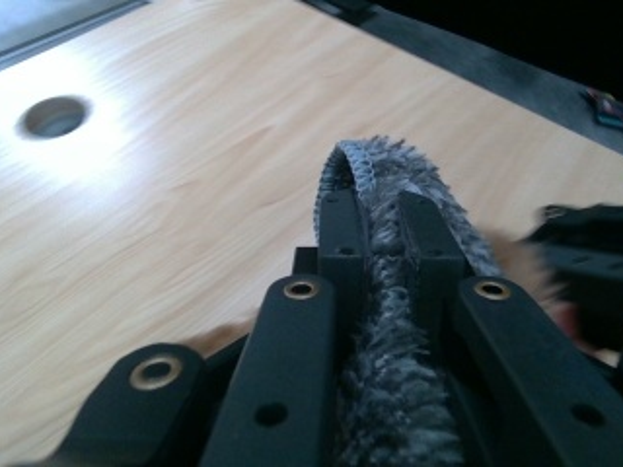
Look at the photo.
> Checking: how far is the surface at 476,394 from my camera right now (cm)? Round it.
7
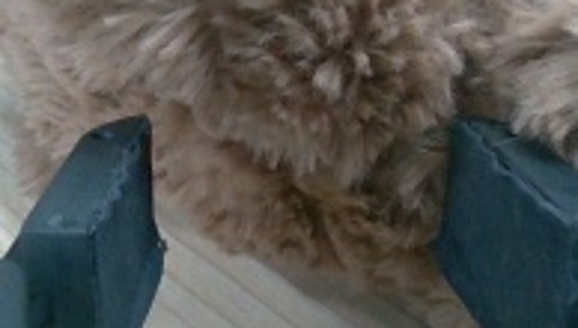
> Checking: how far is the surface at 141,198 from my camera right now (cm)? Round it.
9
